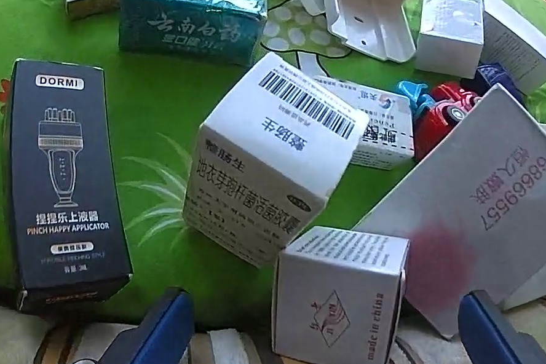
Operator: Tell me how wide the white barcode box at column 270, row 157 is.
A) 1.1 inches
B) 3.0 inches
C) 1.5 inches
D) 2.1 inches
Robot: C
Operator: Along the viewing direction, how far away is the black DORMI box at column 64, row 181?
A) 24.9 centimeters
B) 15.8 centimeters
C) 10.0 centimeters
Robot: C
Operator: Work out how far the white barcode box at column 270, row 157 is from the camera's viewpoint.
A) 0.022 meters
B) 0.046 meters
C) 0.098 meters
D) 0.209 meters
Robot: C
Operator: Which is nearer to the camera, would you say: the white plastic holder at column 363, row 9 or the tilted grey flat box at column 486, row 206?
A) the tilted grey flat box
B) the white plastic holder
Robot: A
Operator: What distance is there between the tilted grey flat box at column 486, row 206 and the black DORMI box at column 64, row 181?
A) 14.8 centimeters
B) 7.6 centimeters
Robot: A
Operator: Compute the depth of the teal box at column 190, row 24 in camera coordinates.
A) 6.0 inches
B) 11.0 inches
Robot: A
